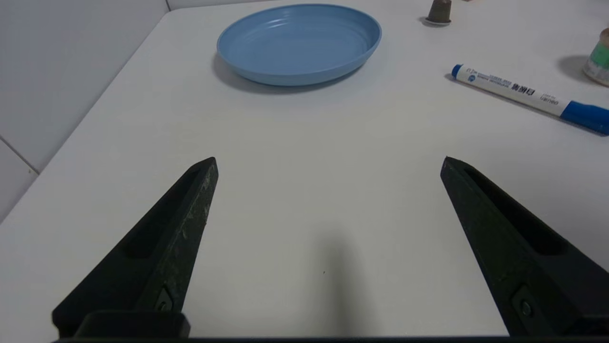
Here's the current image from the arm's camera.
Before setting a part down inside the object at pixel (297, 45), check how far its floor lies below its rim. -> About 2 cm.
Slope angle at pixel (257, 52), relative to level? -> About 4 deg.
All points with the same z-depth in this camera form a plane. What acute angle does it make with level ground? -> About 44 deg.
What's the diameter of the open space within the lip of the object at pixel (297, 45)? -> About 18 cm.
